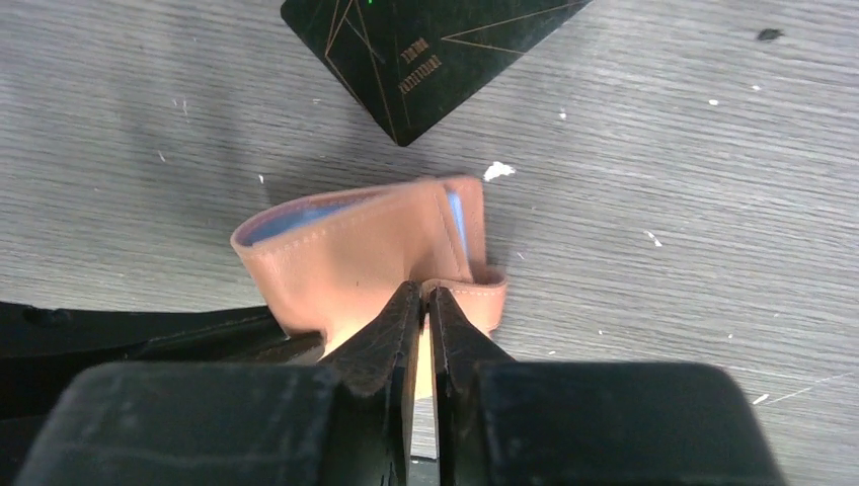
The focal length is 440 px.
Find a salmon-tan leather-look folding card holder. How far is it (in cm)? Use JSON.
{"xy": [332, 248], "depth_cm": 14.2}
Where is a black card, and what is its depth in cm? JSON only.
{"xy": [412, 53], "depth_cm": 12.8}
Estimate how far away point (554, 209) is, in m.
0.157
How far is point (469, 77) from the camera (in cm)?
13.2
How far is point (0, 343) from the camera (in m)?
0.097
